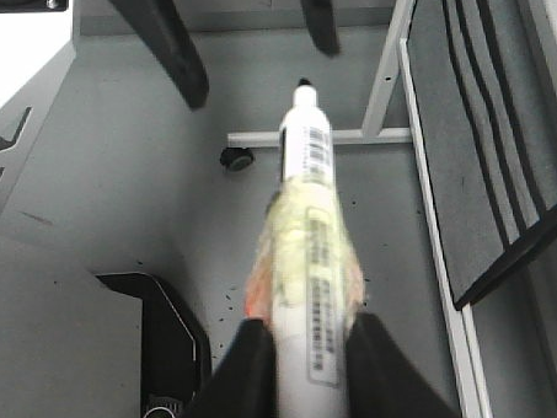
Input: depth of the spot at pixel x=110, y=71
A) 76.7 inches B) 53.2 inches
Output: B)
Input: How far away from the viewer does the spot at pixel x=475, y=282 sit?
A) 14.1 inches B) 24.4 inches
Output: B)
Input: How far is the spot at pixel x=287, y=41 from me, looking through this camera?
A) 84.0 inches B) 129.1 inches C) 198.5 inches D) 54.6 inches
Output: D)
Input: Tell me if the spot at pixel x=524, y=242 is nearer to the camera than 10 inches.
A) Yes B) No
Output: B)
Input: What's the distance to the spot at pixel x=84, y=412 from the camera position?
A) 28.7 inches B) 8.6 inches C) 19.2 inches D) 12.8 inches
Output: A)
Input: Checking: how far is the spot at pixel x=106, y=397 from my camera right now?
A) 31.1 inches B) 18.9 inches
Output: A)
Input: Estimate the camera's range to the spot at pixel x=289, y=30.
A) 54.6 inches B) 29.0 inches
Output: A)
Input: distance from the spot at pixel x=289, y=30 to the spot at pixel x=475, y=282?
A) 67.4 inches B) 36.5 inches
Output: B)
